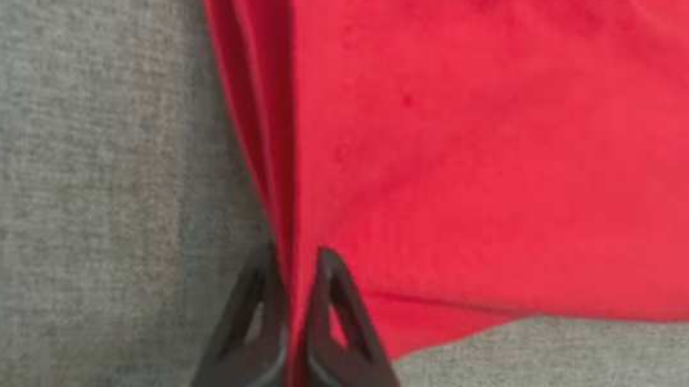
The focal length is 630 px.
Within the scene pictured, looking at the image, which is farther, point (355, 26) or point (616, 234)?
point (616, 234)

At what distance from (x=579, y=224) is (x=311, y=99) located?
9.0 centimetres

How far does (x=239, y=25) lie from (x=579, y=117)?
98mm

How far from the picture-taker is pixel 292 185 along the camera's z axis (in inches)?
4.24

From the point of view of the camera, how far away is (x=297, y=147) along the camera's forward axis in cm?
10.9

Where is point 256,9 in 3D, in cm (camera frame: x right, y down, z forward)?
(-1.6, -3.3, 11.5)

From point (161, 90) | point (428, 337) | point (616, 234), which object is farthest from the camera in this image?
point (616, 234)

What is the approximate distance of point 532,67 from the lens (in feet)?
0.53

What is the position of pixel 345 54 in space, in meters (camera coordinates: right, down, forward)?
(0.000, -0.026, 0.119)

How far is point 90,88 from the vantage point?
96 millimetres

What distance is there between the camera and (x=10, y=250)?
0.290ft

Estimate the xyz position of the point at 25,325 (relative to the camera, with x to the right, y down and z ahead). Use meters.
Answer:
(-0.049, 0.020, 0.090)

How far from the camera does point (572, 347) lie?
17.0cm

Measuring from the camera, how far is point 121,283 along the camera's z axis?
0.324 ft

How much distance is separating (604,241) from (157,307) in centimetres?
12.5

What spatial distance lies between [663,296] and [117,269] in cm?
16.0

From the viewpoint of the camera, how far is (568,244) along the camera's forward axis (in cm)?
16.7

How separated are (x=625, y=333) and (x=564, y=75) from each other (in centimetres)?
7.7

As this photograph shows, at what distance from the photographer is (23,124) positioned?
0.09 metres

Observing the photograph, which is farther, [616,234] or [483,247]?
[616,234]

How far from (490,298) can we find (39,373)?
98 millimetres

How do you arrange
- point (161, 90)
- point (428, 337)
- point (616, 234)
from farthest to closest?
point (616, 234), point (428, 337), point (161, 90)
